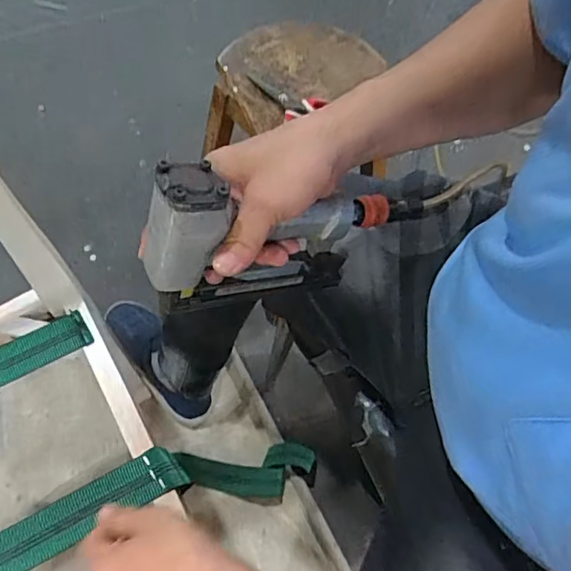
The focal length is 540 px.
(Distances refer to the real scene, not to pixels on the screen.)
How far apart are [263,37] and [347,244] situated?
44.8cm

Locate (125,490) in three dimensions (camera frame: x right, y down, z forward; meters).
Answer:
(-0.158, 0.203, 0.526)

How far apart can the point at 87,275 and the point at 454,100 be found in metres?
0.90

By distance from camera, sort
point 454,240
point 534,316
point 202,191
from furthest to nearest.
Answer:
point 454,240
point 202,191
point 534,316

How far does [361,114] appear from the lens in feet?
1.28

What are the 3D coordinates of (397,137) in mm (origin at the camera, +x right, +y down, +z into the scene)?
(83, -109, 409)

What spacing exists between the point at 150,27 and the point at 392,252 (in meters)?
1.34

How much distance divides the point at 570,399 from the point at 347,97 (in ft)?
0.82

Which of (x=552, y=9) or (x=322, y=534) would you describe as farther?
(x=322, y=534)

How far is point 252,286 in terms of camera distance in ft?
1.54

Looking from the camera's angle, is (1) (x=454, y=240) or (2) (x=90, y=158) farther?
(2) (x=90, y=158)

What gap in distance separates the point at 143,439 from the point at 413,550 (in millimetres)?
276

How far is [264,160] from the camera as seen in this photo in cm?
38.1

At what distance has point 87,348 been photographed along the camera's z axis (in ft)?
1.94

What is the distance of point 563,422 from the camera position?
0.28 metres

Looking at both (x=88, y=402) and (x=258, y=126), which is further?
(x=88, y=402)

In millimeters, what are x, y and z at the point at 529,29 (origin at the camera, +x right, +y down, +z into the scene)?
(175, -183, 401)

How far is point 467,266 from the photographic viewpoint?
1.410ft

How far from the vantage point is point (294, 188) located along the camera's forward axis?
37.6cm

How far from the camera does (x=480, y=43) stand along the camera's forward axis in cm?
40.6

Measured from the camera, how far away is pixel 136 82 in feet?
4.91

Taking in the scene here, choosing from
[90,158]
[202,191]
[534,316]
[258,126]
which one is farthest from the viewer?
[90,158]

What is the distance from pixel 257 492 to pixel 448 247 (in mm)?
590
